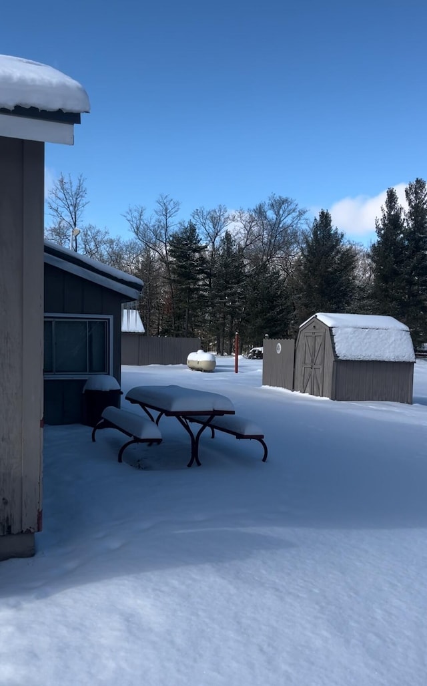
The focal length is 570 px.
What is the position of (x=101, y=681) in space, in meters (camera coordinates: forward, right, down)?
(2.46, -0.49, 1.47)

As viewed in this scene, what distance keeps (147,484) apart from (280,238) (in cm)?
5091

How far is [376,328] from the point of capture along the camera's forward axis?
16.7 m

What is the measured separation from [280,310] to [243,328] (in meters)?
4.07

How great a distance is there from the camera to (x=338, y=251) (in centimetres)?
4219

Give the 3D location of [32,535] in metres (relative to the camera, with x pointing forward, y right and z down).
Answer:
(3.86, -1.23, 1.31)

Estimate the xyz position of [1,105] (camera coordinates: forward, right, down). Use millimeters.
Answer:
(3342, -1249, -1400)

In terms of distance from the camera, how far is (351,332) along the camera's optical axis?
1644 centimetres

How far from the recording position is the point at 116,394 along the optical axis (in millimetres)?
9344

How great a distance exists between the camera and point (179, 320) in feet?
154

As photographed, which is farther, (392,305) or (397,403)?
(392,305)

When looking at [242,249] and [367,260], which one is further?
[367,260]

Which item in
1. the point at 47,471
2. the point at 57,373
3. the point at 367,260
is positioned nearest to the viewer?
the point at 47,471

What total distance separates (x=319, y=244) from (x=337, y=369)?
27.3 metres

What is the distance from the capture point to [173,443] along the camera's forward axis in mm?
8242

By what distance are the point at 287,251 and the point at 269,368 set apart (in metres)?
35.4

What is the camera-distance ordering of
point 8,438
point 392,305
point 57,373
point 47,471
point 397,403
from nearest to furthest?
point 8,438 < point 47,471 < point 57,373 < point 397,403 < point 392,305

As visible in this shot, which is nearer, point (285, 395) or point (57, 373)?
point (57, 373)

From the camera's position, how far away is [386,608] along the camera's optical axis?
3301 millimetres

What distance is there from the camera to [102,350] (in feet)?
32.5

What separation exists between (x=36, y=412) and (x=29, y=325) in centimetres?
59

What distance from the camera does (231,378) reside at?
950 inches

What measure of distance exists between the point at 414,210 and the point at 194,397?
130 ft
